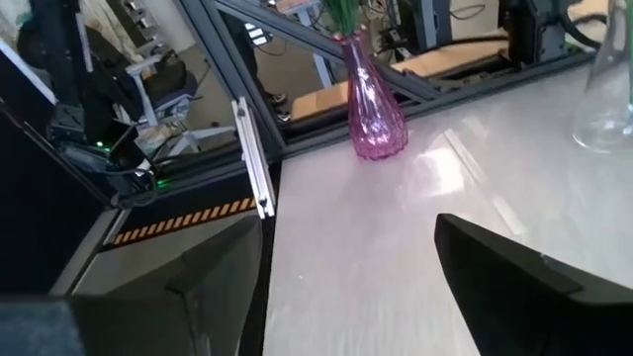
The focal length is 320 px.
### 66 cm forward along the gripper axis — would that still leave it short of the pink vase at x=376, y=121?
no

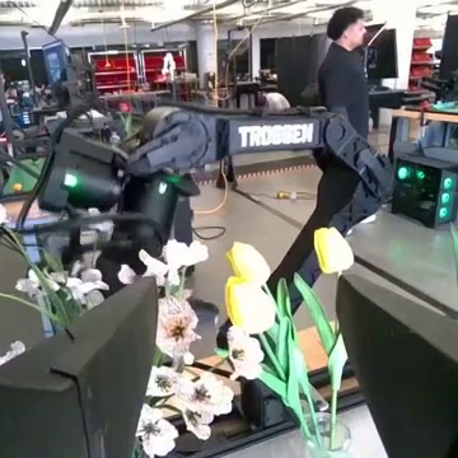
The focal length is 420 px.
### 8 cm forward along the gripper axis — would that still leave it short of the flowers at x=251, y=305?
yes

